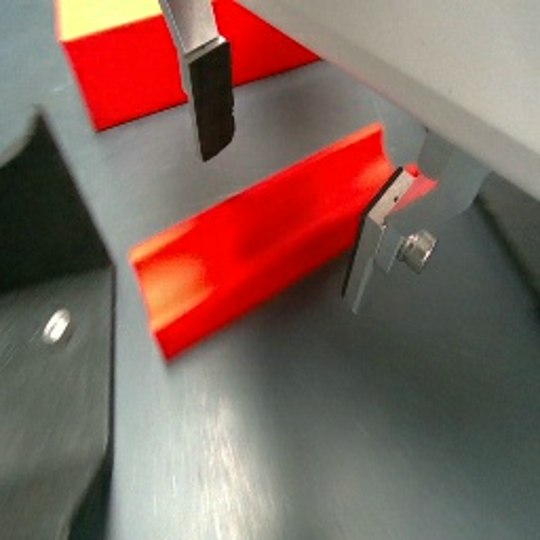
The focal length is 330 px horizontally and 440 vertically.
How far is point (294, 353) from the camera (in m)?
0.155
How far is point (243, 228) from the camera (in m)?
0.171
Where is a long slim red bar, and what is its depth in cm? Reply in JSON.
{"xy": [207, 271], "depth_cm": 16.2}
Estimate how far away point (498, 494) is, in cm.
12.7
